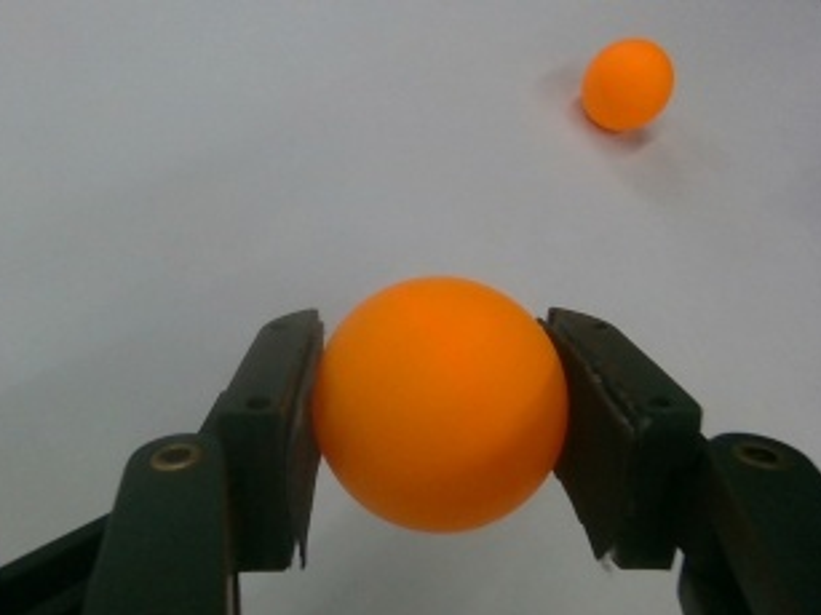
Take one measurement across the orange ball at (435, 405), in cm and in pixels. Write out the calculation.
True size ≈ 3.4 cm
Opposite edges: (314, 405), (565, 405)
Apparent size = 565 - 314 = 251 px
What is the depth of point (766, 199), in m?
0.281
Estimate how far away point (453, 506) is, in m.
0.073
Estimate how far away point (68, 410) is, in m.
0.165
